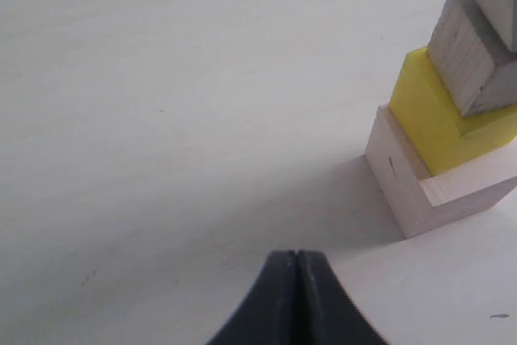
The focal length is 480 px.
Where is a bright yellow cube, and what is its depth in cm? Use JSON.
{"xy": [448, 139], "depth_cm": 27.7}
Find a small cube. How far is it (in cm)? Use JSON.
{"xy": [487, 77], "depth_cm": 23.2}
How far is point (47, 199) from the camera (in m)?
0.392
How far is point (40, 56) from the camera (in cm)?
45.4
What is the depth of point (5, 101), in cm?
43.2
